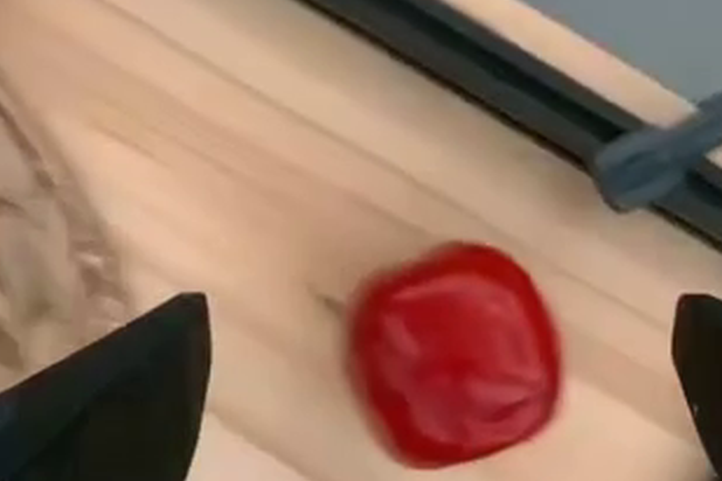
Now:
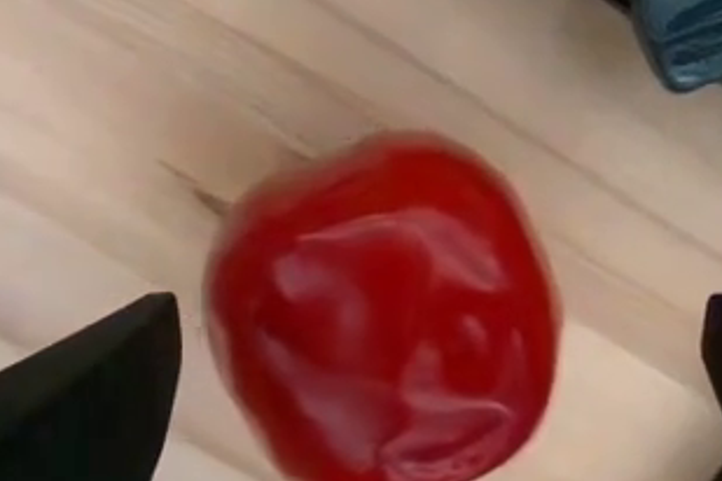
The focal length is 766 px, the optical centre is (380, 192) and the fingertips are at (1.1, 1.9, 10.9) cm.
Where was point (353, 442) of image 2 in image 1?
[437, 422]
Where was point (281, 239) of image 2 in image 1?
[388, 304]
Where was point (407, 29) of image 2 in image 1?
[451, 187]
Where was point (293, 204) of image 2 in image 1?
[398, 276]
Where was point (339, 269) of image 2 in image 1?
[425, 320]
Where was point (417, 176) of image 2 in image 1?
[470, 262]
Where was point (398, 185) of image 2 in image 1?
[459, 260]
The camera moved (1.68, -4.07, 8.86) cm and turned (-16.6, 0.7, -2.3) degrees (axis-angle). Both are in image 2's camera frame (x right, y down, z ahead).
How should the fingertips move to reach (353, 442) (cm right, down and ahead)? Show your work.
Match in image 1: (437, 422)
Lens distortion: small
Corrected for the turn = (437, 422) rotated by (16.6, -0.7, 2.3) degrees = (421, 195)
Disparity in y = 195 - 442 = -247 px
Pixels from centre = 195 - 192 = 3 px
Depth = (focal length × move down - pixels from centre × move ahead) / disparity = (766 × (-4.07) - 3 × 8.86) / (-247) = (-3117.62 - 26.58) / (-247) = -3144.2 / (-247) = 12.7 cm
Right of the camera = (x - centre x) × depth / focal length = (353 - 380) × 12.7 / 766 = -0.4 cm
Down from the camera = (y - centre y) × depth / focal length = (442 - 192) × 12.7 / 766 = 4.1 cm
From the fingertips = (right, down, depth) - fingertips = (-0.4, 4.1, 12.7) - (1.1, 1.9, 10.9) = (-1.5, 2.2, 1.8) cm
Between the fingers? no
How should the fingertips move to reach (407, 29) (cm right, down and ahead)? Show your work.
Match in image 1: (451, 187)
Lens distortion: small
Corrected for the turn = (451, 187) rotated by (16.6, -0.7, 2.3) degrees = (449, -39)
Disparity in y = -39 - 29 = -68 px
Pixels from centre = -39 - 192 = -231 px
Depth = (focal length × move down - pixels from centre × move ahead) / disparity = (766 × (-4.07) - (-231) × 8.86) / (-68) = (-3117.62 - (-2046.66)) / (-68) = -1070.96 / (-68) = 15.7 cm
Right of the camera = (x - centre x) × depth / focal length = (407 - 380) × 15.7 / 766 = 0.6 cm
Down from the camera = (y - centre y) × depth / focal length = (29 - 192) × 15.7 / 766 = -3.3 cm
From the fingertips = (right, down, depth) - fingertips = (0.6, -3.3, 15.7) - (1.1, 1.9, 10.9) = (-0.5, -5.2, 4.8) cm
Between the fingers? no
